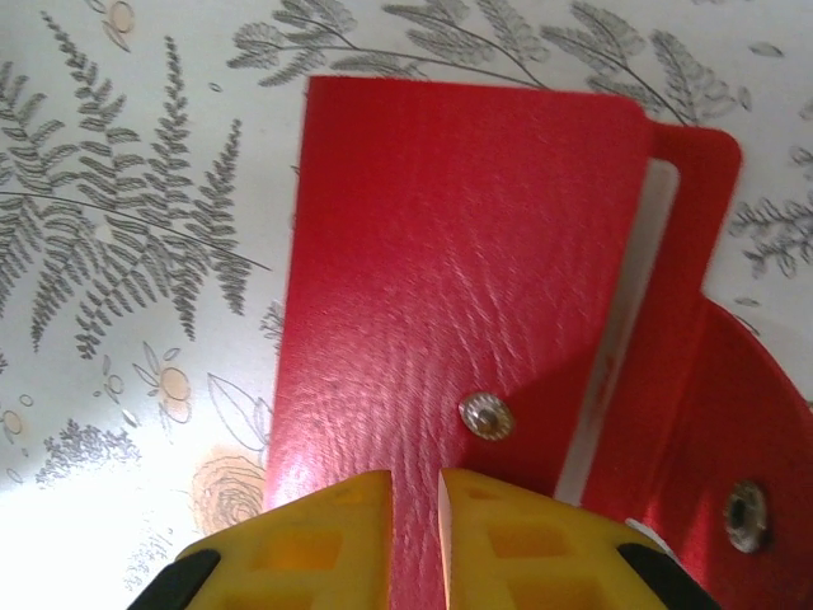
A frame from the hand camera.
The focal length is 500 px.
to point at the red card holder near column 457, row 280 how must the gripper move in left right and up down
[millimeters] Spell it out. Eight millimetres right; thirty-seven millimetres up
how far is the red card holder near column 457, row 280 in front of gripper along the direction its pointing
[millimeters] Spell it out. Seventeen millimetres
